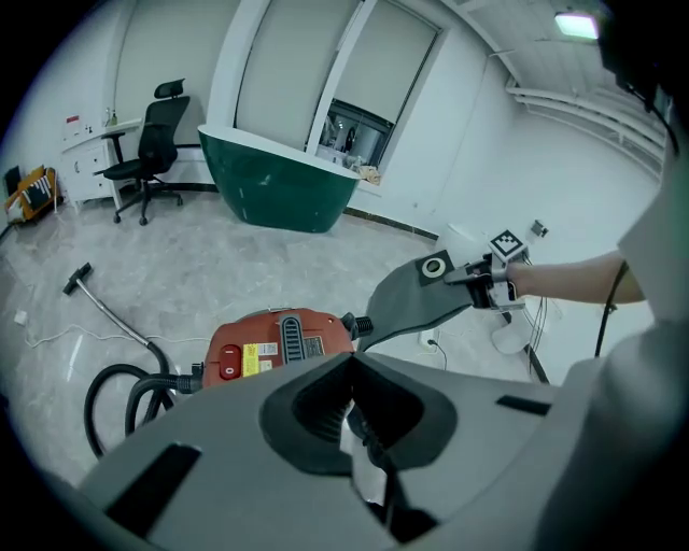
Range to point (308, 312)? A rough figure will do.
Approximately 0.31 m.
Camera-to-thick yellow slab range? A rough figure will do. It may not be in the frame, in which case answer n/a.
n/a
